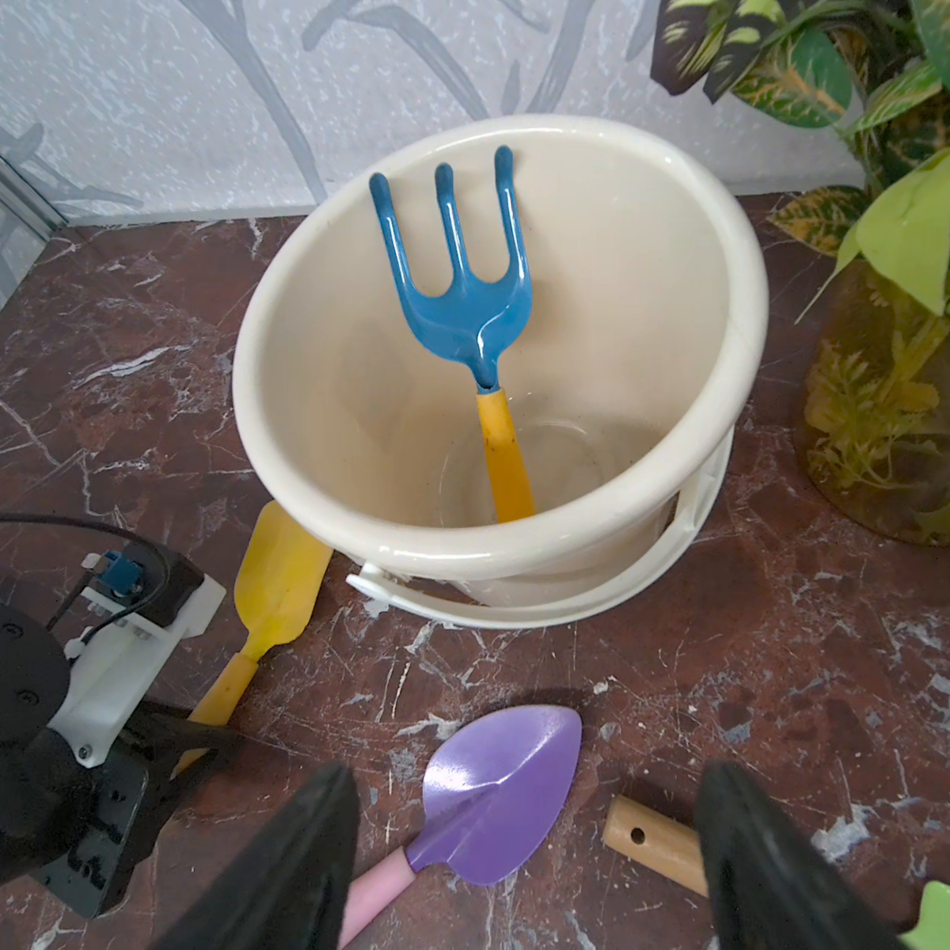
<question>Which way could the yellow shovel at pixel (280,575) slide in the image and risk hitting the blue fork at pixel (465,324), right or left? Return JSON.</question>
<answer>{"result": "right"}</answer>
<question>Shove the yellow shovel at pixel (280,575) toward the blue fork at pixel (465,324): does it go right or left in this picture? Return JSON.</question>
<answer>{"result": "right"}</answer>
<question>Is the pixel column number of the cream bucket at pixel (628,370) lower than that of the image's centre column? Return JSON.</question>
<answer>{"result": "no"}</answer>
